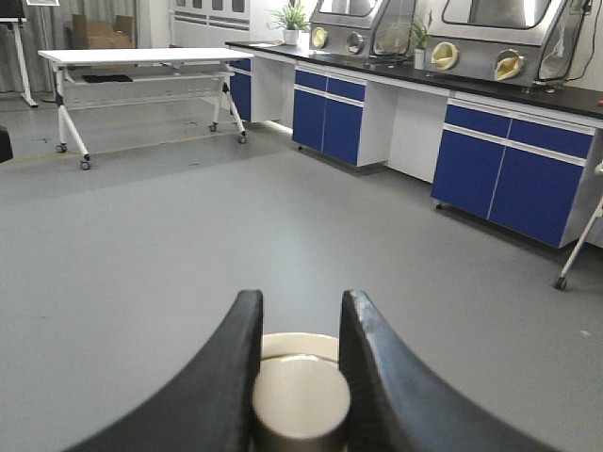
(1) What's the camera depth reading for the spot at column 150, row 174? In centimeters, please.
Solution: Roughly 316cm from the viewpoint.
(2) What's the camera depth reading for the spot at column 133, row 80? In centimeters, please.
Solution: Roughly 326cm from the viewpoint.
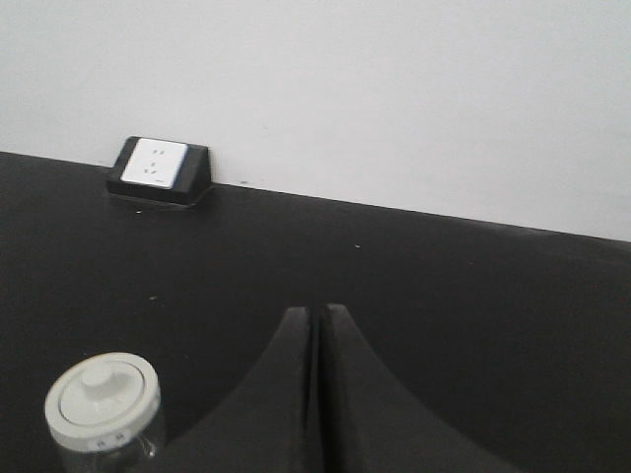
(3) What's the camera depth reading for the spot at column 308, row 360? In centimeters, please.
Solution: Roughly 10cm from the viewpoint.
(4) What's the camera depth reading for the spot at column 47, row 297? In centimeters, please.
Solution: Roughly 58cm from the viewpoint.
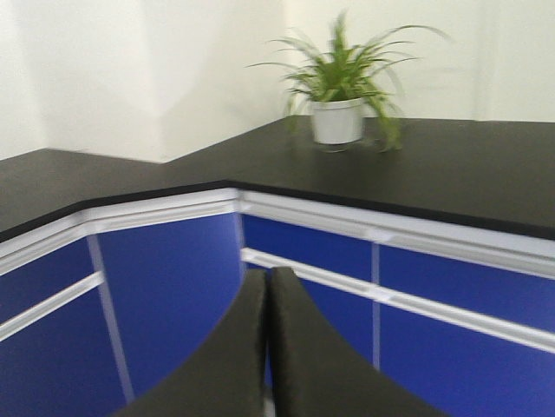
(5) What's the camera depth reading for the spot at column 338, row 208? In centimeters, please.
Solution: Roughly 93cm from the viewpoint.
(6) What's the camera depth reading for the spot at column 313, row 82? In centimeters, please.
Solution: Roughly 127cm from the viewpoint.
